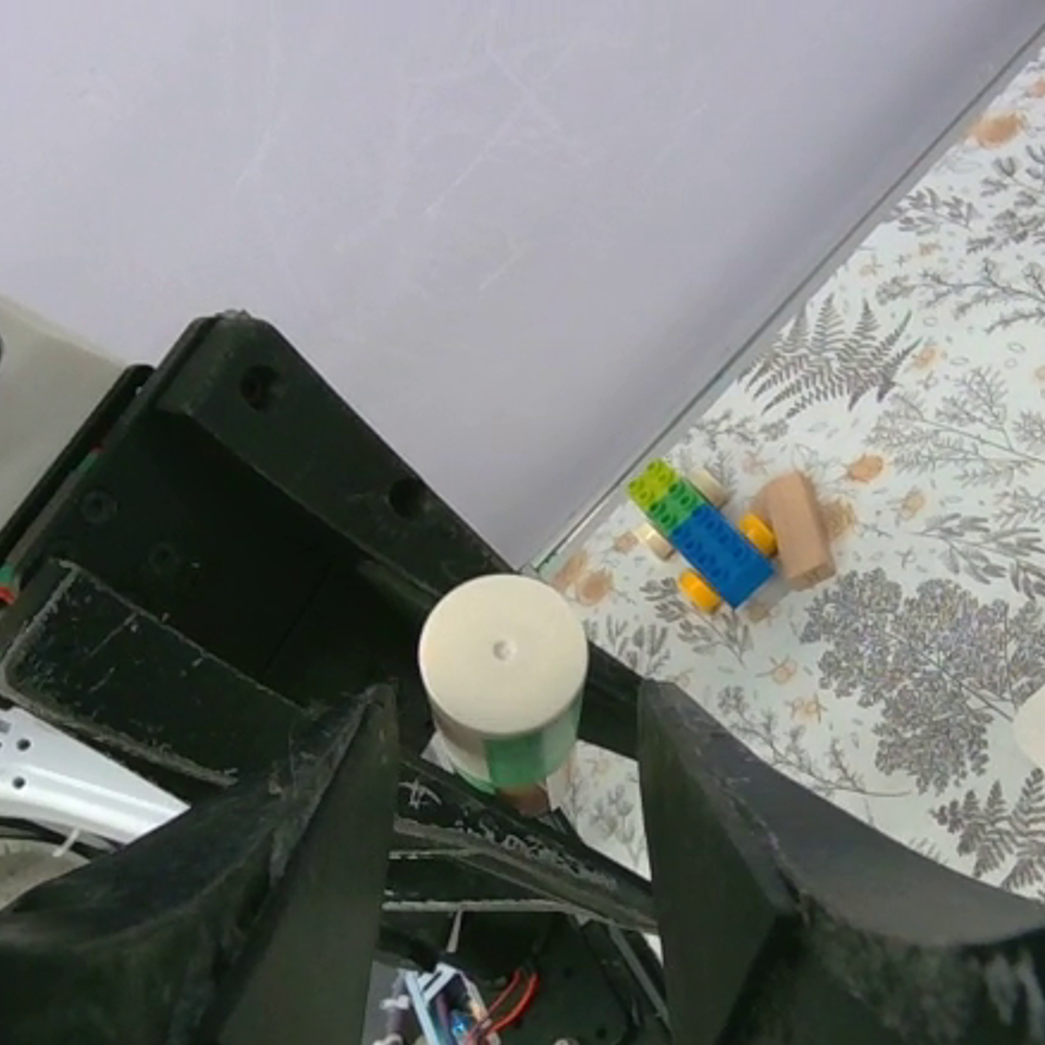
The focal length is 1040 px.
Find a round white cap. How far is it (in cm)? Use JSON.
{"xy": [499, 638], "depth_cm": 14.4}
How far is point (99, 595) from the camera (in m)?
0.158
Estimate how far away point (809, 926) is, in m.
0.066
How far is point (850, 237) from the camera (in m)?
0.744
